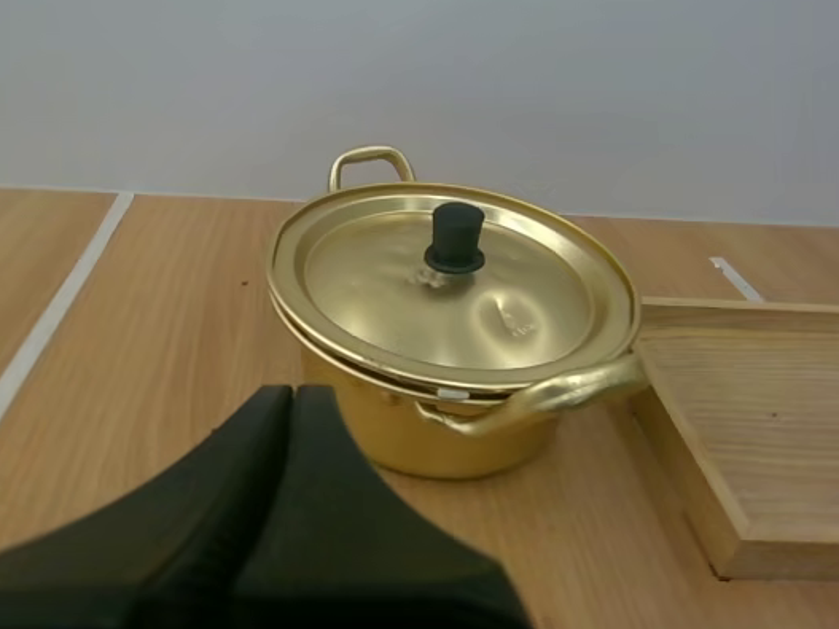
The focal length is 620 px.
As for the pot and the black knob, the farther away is the black knob.
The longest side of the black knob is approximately 3.2 cm.
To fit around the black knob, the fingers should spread 2.0 cm.
